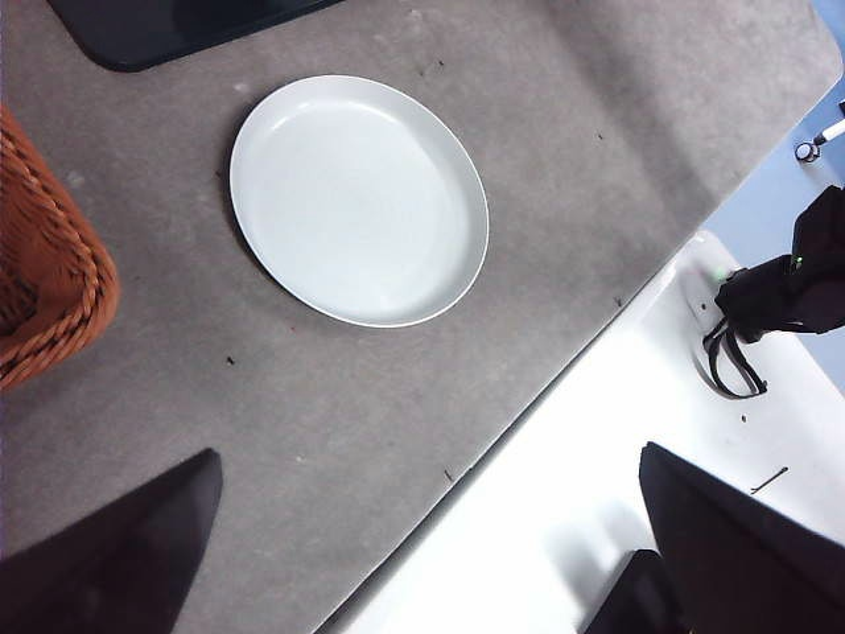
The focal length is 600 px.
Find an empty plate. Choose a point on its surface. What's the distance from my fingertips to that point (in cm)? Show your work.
Where the fingertips would meet: pixel (437, 461), depth ≈ 12.3 cm
Empty plate: pixel (358, 198), depth ≈ 42.6 cm
Ahead = object depth - fingertip depth = 42.6 - 12.3 = 30.3 cm
Right of the fingertips ≈ -5.4 cm
Down from the fingertips ≈ -11.4 cm
Straight-line distance = √(ahead² + right² + down²) = √(30.3² + (-5.4)² + (-11.4)²) = 32.8 cm
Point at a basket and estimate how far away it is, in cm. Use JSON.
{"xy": [46, 264], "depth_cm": 29.6}
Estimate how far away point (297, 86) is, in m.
0.41
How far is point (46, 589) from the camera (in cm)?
7.5
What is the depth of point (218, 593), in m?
0.33
